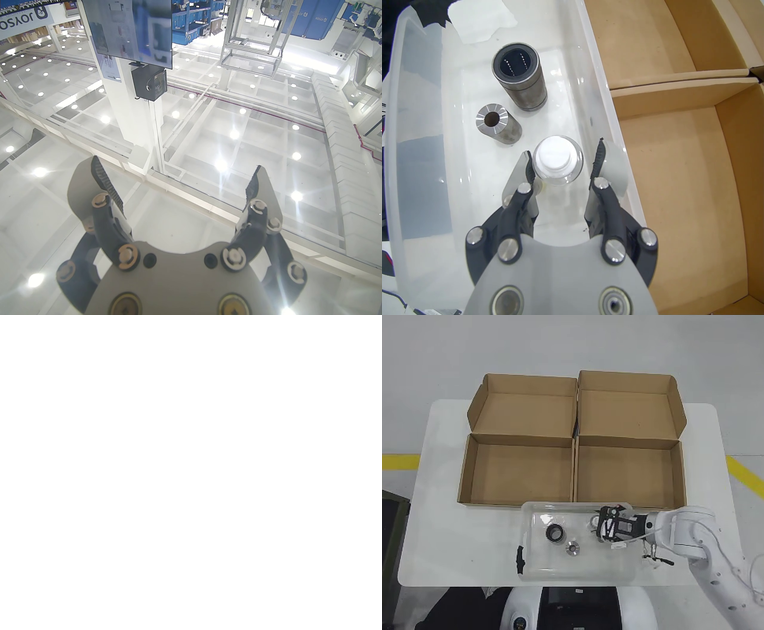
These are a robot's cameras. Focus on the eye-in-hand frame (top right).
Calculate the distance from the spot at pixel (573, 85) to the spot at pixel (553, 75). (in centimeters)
It comes to 3.7 cm.
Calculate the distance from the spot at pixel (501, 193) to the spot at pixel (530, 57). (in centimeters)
It comes to 17.3 cm.
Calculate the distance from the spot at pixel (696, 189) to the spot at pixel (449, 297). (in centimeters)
It comes to 38.8 cm.
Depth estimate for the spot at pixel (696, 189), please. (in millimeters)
It's roughly 192 mm from the lens.
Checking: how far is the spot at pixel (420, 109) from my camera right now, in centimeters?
The depth is 21.5 cm.
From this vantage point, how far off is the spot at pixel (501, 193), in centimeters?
It's roughly 19.7 cm from the lens.
